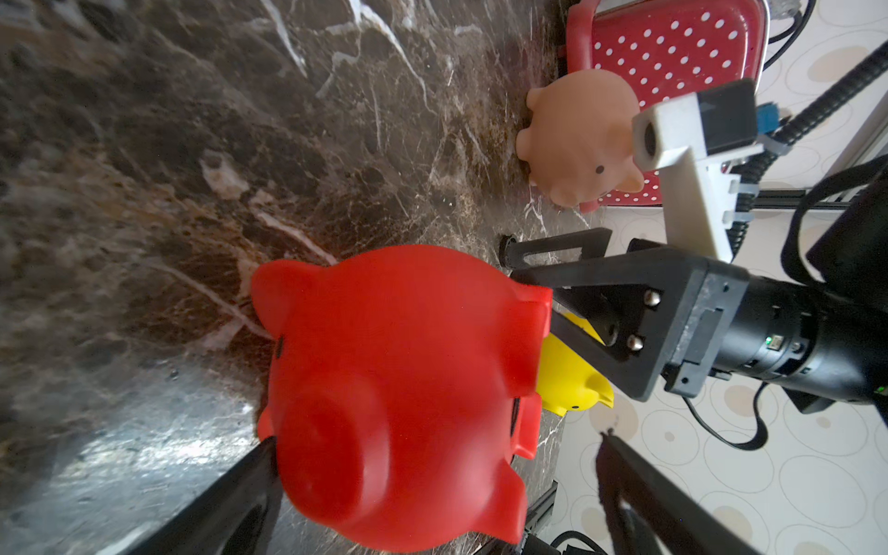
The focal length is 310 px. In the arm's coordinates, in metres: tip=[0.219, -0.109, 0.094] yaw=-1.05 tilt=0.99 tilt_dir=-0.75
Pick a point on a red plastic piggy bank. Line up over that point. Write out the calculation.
Red plastic piggy bank: pixel (408, 332)
Spot straight below the gripper: (440, 453)
Error right in the picture ≈ -0.006 m
Error up in the picture ≈ 0.037 m
Picture right, in the arm's axes = (cos(yaw), sin(yaw)) = (cos(-1.05), sin(-1.05)) = (0.498, -0.867)
Picture up, in the arm's axes = (-sin(yaw), cos(yaw)) = (0.867, 0.498)
Move = error right · picture right + error up · picture up = -0.006 · (0.498, -0.867) + 0.037 · (0.867, 0.498) = (0.029, 0.024) m
Goal = tip + move = (0.219, -0.109) + (0.029, 0.024) = (0.248, -0.085) m
Distance to move = √(0.029² + 0.024²) = 0.038 m
Lined up already (within 0.02 m)? 0.038 ≥ 0.02, so no
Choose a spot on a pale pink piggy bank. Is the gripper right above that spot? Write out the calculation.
Pale pink piggy bank: pixel (575, 145)
Spot straight below the gripper: (440, 453)
Error right in the picture ≈ 0.245 m
Error up in the picture ≈ 0.115 m
Picture right, in the arm's axes = (cos(yaw), sin(yaw)) = (cos(-1.05), sin(-1.05)) = (0.498, -0.867)
Picture up, in the arm's axes = (-sin(yaw), cos(yaw)) = (0.867, 0.498)
Move = error right · picture right + error up · picture up = 0.245 · (0.498, -0.867) + 0.115 · (0.867, 0.498) = (0.222, -0.155) m
Goal = tip + move = (0.219, -0.109) + (0.222, -0.155) = (0.441, -0.264) m
Distance to move = √(0.222² + (-0.155)²) = 0.271 m
Lined up (within 0.02 m)? 0.271 ≥ 0.02, so no
